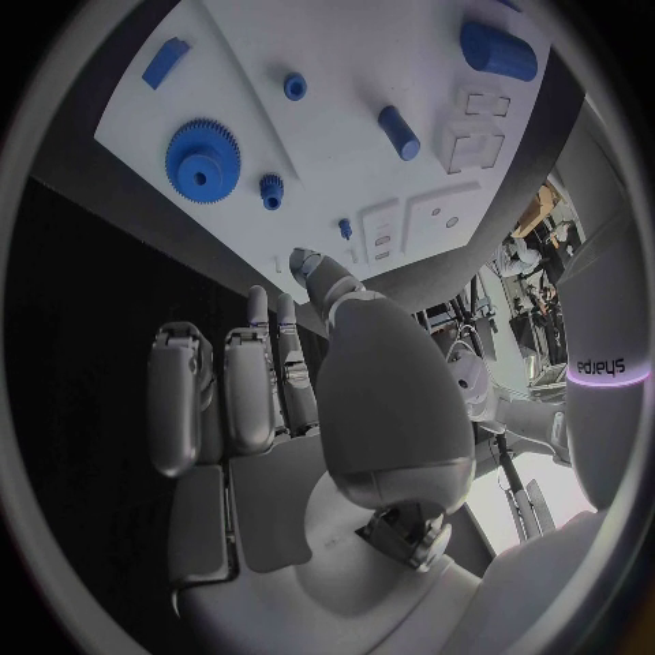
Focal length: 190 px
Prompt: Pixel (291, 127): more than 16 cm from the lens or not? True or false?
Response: false

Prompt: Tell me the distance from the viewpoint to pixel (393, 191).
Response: 17.6 cm

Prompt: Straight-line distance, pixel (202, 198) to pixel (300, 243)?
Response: 12.8 cm

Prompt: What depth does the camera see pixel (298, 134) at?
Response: 10.1 cm

